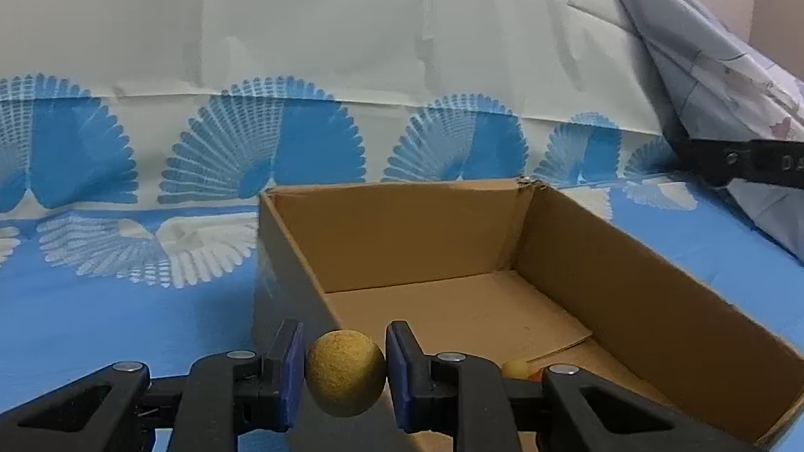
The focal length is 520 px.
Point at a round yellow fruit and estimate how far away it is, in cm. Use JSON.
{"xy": [346, 383], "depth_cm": 13.1}
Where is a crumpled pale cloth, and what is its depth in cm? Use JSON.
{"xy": [733, 104], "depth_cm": 83.0}
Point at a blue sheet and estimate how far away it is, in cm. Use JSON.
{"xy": [35, 342], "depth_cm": 37.5}
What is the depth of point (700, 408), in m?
0.324
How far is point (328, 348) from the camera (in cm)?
13.7
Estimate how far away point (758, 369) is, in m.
0.275
